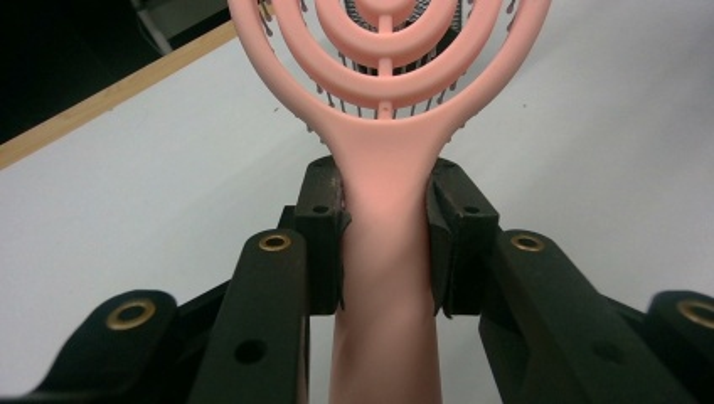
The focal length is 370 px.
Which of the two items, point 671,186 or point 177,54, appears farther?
point 177,54

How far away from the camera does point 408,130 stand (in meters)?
0.092

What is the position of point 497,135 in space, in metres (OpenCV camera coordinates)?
(0.086, -0.040, 0.219)

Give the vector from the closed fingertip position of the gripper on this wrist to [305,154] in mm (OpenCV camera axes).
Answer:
(-44, -38, 132)

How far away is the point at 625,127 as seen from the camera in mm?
203

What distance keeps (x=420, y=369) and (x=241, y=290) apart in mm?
48

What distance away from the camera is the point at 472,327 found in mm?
154

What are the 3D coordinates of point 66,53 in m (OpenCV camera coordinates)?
(-1.061, -0.545, 1.329)

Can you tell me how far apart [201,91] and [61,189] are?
13.4 cm

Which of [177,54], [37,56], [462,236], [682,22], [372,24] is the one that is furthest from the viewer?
[37,56]

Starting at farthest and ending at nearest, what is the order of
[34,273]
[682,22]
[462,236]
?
[682,22], [34,273], [462,236]

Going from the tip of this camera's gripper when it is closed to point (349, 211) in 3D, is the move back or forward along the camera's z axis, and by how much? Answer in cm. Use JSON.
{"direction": "back", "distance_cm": 2.0}

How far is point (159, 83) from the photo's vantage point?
1.157ft

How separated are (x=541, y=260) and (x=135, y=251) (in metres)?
0.228

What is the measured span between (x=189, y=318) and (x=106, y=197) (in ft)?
0.795

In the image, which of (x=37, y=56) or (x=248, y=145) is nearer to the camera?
(x=248, y=145)

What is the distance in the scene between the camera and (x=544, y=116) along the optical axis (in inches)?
8.66

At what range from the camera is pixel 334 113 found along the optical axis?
9.3 cm

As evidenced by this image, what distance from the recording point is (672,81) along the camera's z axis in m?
0.217

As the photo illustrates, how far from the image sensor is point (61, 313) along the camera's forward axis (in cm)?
20.3

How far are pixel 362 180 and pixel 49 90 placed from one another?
1.874 metres

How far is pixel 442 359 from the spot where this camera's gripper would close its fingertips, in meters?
0.074

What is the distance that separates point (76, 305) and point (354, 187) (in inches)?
7.99

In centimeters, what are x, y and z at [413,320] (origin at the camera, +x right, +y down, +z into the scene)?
(1.4, 2.8, 8.6)

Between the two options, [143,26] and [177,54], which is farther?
[143,26]

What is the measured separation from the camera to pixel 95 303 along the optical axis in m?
0.203

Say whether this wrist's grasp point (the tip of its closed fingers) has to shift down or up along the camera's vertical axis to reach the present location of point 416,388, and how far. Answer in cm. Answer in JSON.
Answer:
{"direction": "down", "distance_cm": 3.7}
